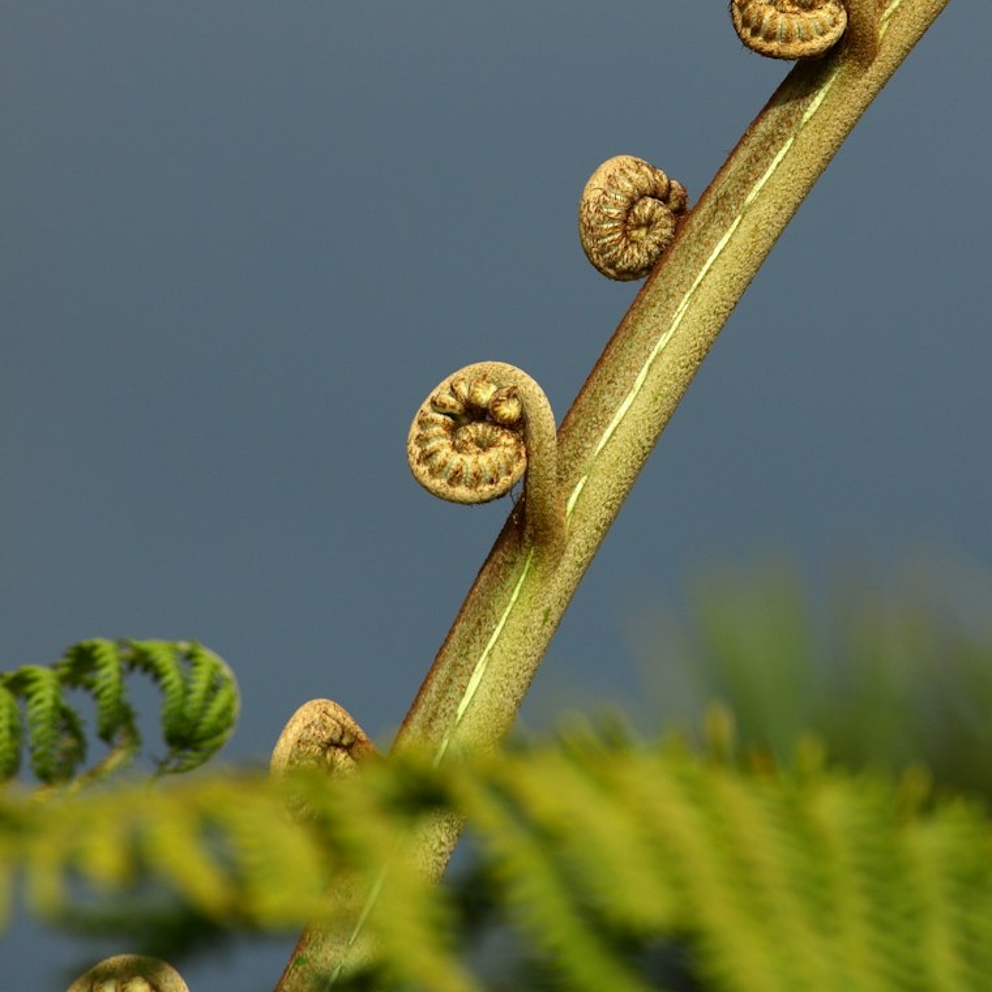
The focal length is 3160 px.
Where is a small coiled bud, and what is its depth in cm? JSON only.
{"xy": [491, 444], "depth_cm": 59.7}
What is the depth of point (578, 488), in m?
0.60
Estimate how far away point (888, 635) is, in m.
0.55
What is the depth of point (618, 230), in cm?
62.0
